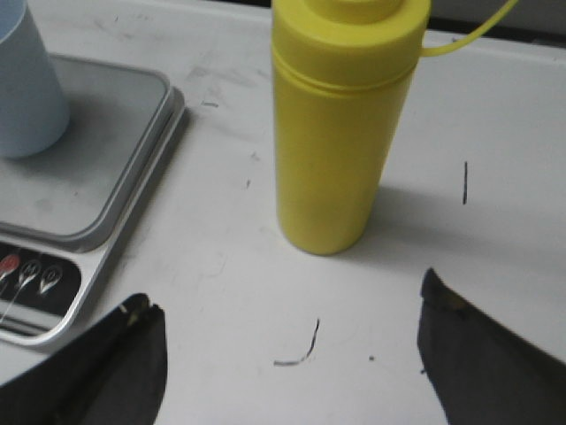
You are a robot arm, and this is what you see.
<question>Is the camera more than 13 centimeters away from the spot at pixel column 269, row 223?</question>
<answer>Yes.</answer>
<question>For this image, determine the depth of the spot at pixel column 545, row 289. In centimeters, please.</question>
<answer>About 27.4 centimeters.</answer>
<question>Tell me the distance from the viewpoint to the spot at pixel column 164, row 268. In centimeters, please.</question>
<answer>About 28.4 centimeters.</answer>
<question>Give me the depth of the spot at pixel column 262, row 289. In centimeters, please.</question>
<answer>About 27.6 centimeters.</answer>
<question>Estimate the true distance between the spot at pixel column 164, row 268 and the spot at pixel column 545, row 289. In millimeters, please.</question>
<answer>About 241 millimeters.</answer>
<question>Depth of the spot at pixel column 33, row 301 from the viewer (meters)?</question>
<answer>About 0.251 meters.</answer>
